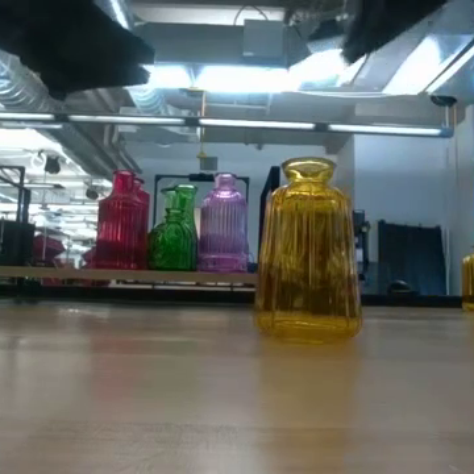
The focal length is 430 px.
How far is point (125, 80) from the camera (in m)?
0.391
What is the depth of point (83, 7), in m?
0.325
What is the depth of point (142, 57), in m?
0.349
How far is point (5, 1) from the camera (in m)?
0.267
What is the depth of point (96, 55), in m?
0.334
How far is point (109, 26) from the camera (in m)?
0.336
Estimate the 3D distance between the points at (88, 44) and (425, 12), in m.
0.236
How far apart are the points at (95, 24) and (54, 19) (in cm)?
3.5
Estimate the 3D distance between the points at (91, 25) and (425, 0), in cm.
24.0
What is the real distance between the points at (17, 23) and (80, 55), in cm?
5.1
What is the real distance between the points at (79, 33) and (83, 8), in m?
0.018
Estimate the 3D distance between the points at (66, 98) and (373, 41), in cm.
31.0
